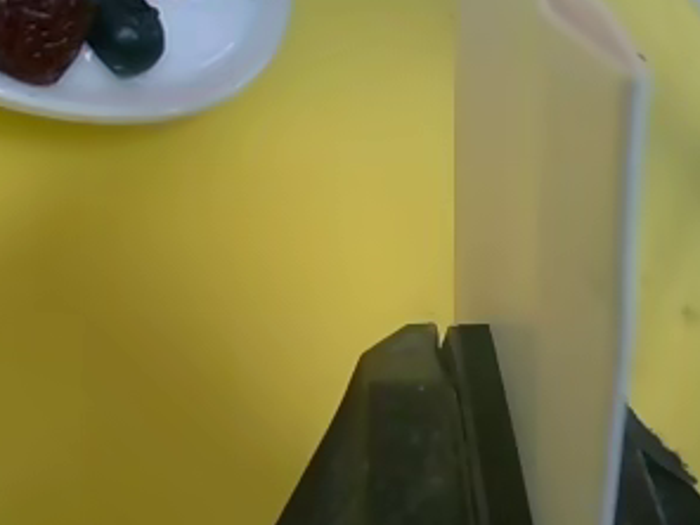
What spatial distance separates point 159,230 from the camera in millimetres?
144

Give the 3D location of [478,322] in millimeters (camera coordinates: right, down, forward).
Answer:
(11, 5, 81)

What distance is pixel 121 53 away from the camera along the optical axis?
5.09 inches

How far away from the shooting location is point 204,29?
148mm

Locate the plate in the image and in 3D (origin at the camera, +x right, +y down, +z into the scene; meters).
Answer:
(199, 29), at (-0.023, -0.036, 0.147)

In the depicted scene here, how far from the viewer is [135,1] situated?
13.2 centimetres

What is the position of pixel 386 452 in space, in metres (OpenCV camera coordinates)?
(0.003, 0.014, 0.067)

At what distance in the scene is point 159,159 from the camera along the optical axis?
5.95 inches

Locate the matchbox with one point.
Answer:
(547, 422)

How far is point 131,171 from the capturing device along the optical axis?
14.6 cm

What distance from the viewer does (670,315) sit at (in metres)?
0.243

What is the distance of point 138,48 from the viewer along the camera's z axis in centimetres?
13.0
